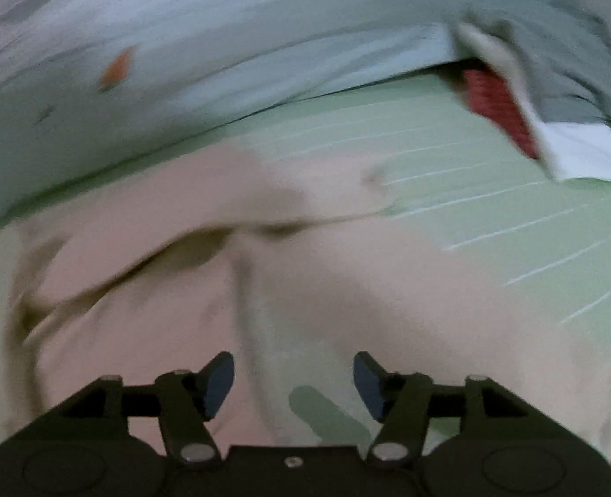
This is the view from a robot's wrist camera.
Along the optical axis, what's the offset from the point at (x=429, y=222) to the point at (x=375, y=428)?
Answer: -3.7 inches
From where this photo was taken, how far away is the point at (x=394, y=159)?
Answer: 12.2 inches
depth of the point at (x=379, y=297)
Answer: 8.2 inches
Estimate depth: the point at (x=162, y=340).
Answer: 8.1 inches
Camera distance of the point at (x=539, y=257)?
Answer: 8.1 inches
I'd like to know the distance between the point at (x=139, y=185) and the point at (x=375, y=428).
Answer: 14.3 inches
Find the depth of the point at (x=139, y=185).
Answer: 14.2 inches
